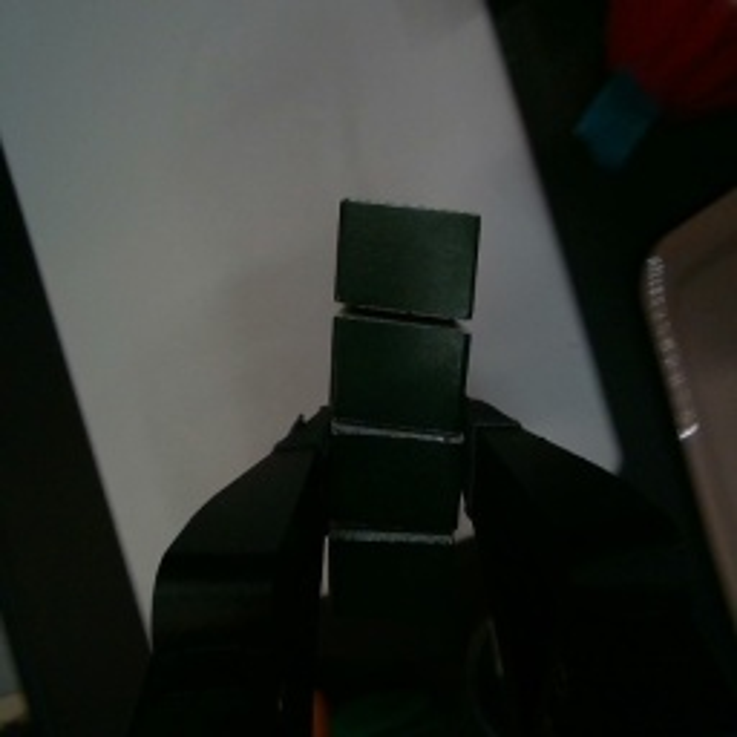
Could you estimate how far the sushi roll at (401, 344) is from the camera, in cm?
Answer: Approx. 11.6 cm.
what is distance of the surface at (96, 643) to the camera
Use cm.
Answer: Approx. 30.1 cm.
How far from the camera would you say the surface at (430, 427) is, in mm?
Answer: Approx. 119 mm.
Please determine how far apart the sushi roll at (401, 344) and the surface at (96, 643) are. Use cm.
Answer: Approx. 30.4 cm.
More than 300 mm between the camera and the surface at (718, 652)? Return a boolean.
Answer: False
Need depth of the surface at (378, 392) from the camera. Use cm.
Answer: Approx. 11.8 cm.
